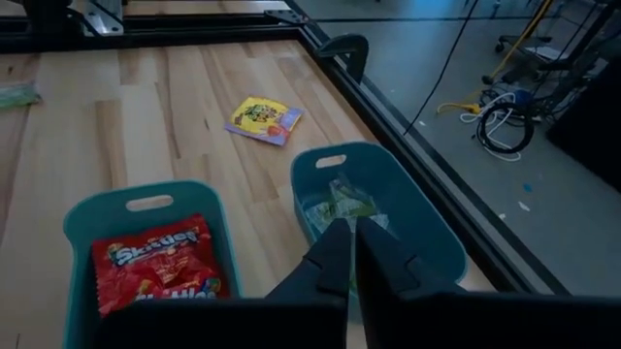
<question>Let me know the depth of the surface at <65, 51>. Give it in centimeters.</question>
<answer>44.4</answer>
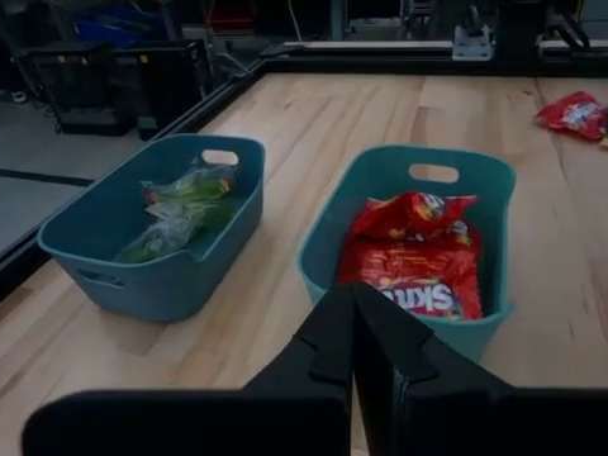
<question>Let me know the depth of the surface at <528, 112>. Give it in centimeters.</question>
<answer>46.4</answer>
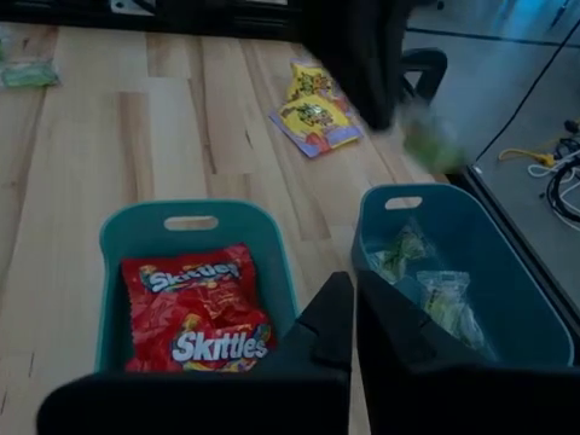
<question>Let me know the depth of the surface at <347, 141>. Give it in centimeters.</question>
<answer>41.8</answer>
